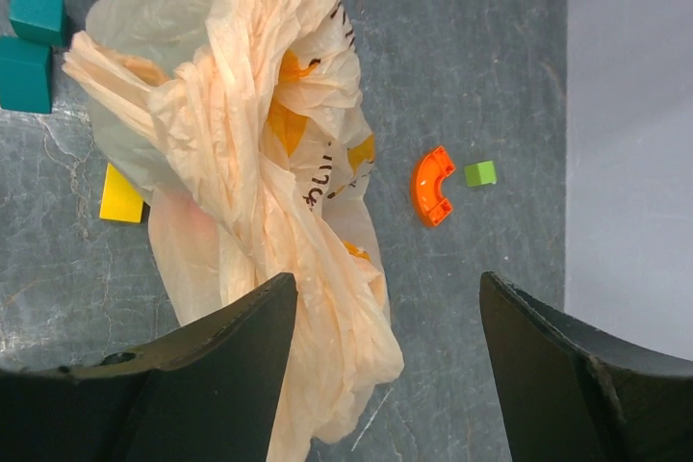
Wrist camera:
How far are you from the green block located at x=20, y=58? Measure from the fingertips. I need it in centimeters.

30.1cm.

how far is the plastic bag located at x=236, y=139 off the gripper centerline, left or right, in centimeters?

Left by 5.0cm.

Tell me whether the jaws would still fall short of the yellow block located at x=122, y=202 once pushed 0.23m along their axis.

Nope.

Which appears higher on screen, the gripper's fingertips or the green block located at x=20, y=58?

The green block located at x=20, y=58.

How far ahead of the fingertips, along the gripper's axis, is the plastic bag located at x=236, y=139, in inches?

1.1in.

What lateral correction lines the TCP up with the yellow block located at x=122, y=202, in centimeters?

Left by 19.2cm.

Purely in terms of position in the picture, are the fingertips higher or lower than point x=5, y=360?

Higher.

